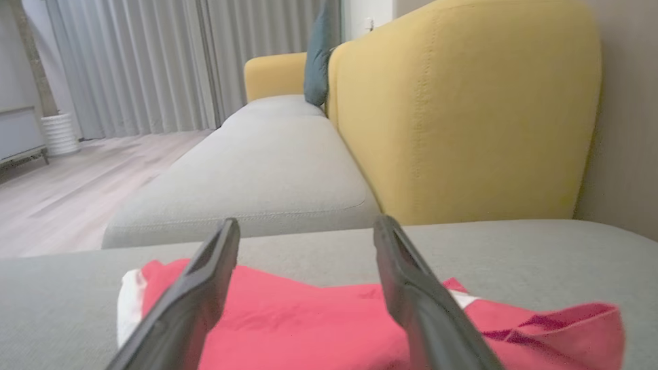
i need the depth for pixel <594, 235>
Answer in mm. Around 439 millimetres.
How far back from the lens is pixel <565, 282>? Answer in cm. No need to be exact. 33 centimetres.
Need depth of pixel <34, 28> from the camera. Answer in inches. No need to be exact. Roughly 114 inches from the viewpoint.
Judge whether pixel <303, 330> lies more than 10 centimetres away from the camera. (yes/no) Yes.
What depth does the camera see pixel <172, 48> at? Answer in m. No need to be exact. Pixel <172, 48> sits about 3.36 metres away.
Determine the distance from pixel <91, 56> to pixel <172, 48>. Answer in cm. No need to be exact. Roughly 87 centimetres.
